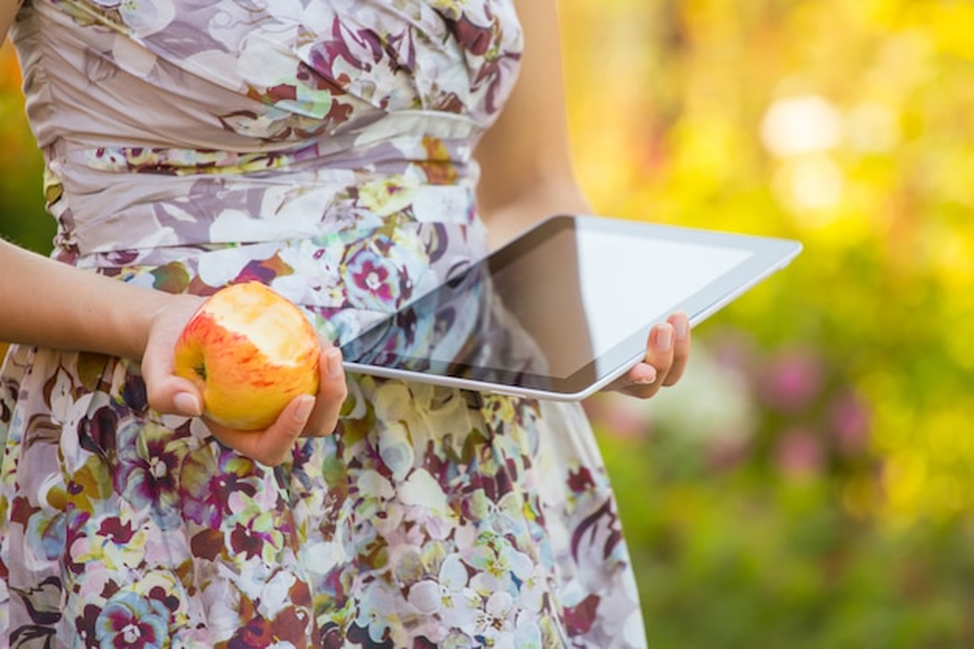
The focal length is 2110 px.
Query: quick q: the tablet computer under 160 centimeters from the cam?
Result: yes
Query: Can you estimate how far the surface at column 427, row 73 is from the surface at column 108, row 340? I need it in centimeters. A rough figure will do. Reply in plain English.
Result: The distance of the surface at column 108, row 340 from the surface at column 427, row 73 is about 23 centimeters.
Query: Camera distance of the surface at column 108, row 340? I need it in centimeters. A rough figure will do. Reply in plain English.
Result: The z-distance from the camera to the surface at column 108, row 340 is 106 centimeters.
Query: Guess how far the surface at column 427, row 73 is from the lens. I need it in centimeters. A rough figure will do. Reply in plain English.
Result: Seen from the camera, the surface at column 427, row 73 lies at a depth of 114 centimeters.
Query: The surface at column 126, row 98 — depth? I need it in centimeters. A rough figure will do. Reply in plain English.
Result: The distance from the camera to the surface at column 126, row 98 comes out to 111 centimeters.
